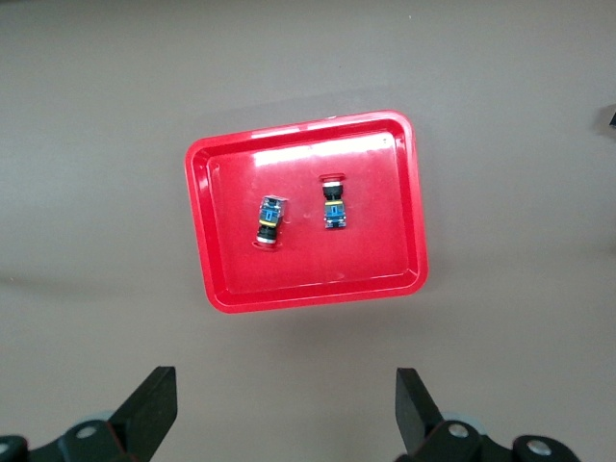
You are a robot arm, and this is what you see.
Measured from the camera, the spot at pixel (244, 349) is sixty centimetres away.
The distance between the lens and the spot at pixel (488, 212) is fifty-four centimetres.
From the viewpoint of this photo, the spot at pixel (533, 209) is fifty-four centimetres away.
